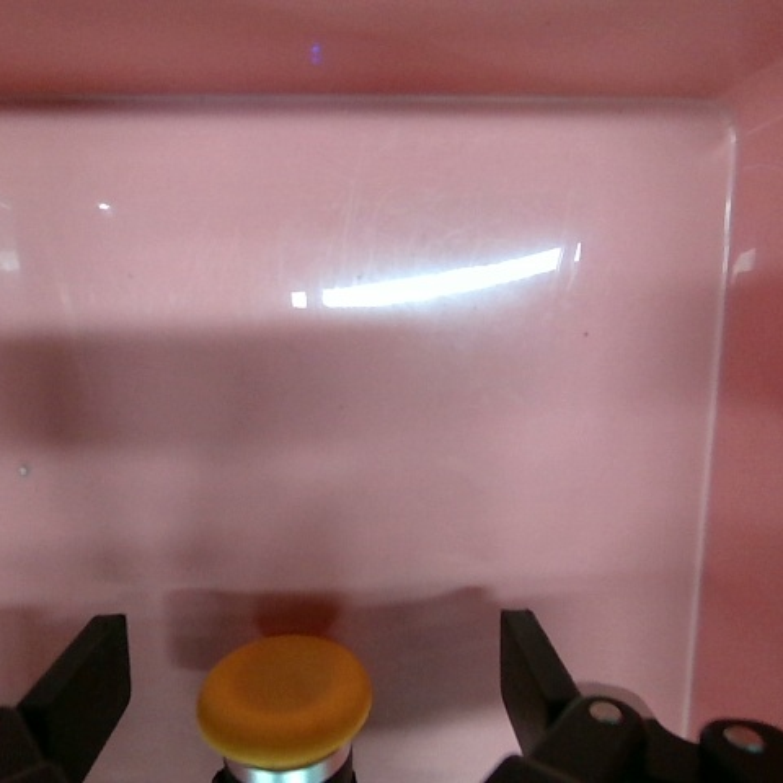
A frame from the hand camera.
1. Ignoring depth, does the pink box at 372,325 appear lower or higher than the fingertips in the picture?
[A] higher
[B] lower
A
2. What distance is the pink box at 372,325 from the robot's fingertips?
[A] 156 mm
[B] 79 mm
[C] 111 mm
B
